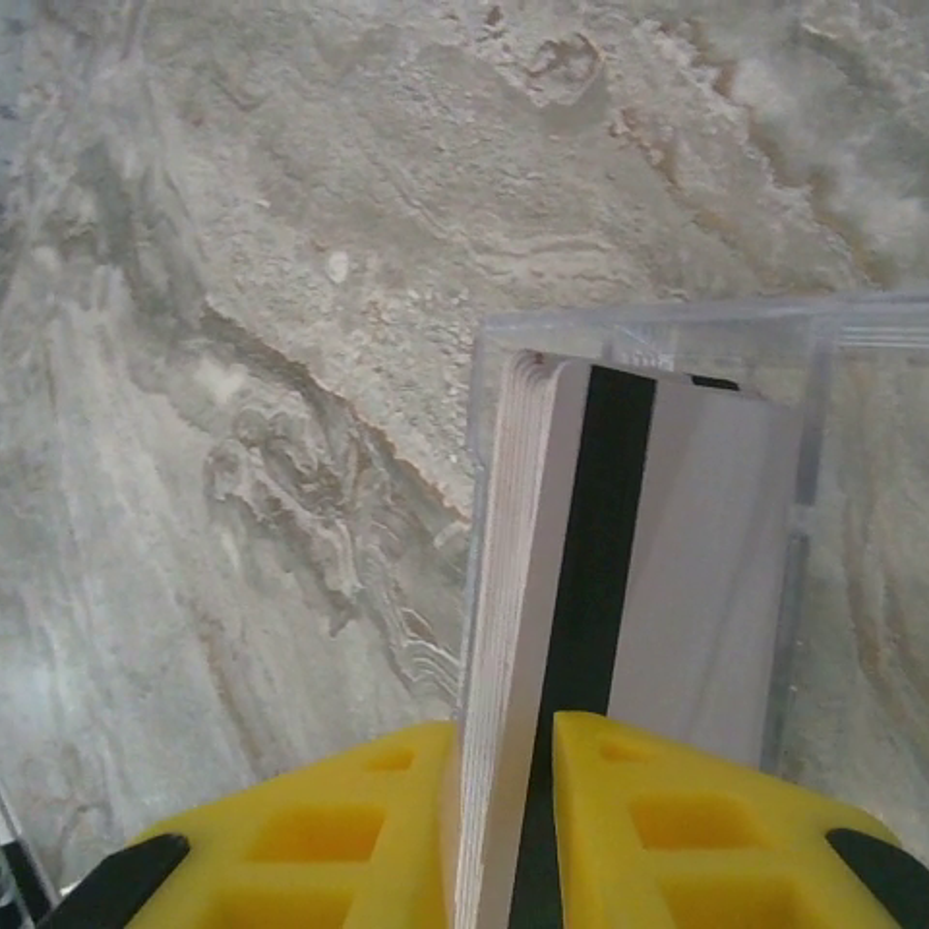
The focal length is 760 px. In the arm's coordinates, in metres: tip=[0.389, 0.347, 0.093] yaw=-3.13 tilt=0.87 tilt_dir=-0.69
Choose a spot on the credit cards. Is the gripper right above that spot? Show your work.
Credit cards: at (515, 562)
Where the gripper would land: (517, 747)
Error right in the picture ≈ -0.001 m
Error up in the picture ≈ 0.023 m
Picture right, in the arm's axes = (cos(yaw), sin(yaw)) = (cos(-3.13), sin(-3.13)) = (-1.000, -0.012)
Picture up, in the arm's axes = (-sin(yaw), cos(yaw)) = (0.012, -1.000)
Move = error right × picture right + error up × picture up = -0.001 × (-1.000, -0.012) + 0.023 × (0.012, -1.000) = (0.001, -0.023) m
Target = tip + move = (0.389, 0.347) + (0.001, -0.023) = (0.390, 0.324) m
Length of the move = √(0.001² + (-0.023)²) = 0.023 m
Lined up (within 0.02 m)? 0.023 ≥ 0.02, so no
